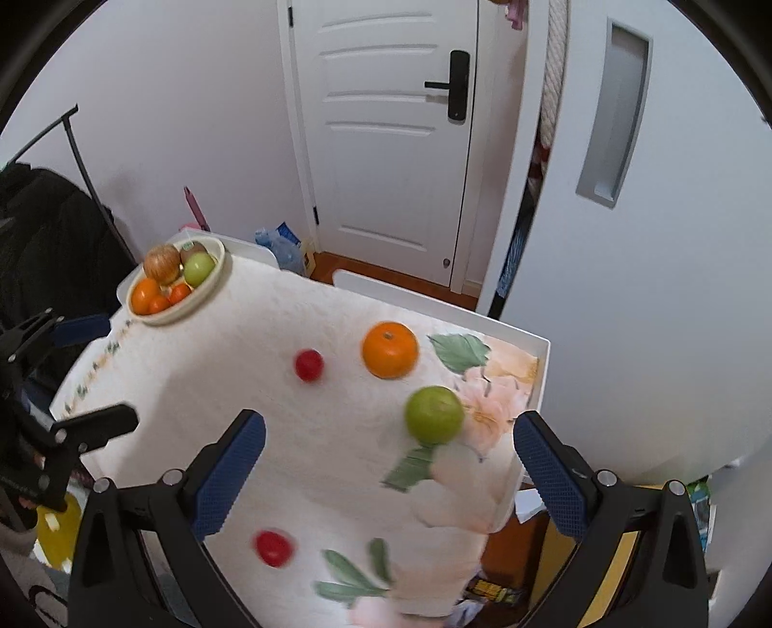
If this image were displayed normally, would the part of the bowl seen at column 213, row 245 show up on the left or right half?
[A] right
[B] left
B
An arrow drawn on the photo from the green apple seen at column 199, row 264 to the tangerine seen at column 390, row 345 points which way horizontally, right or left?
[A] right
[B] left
A
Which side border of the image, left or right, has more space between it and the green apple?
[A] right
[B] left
A
